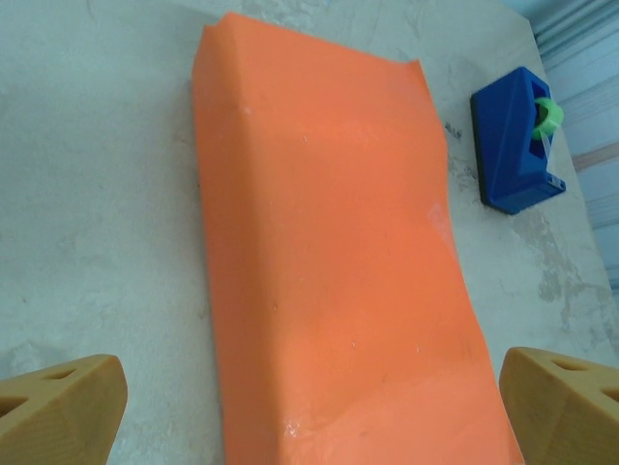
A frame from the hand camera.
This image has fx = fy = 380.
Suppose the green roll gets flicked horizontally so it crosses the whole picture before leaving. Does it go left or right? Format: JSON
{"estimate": "left"}
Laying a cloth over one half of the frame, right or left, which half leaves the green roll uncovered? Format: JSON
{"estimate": "left"}
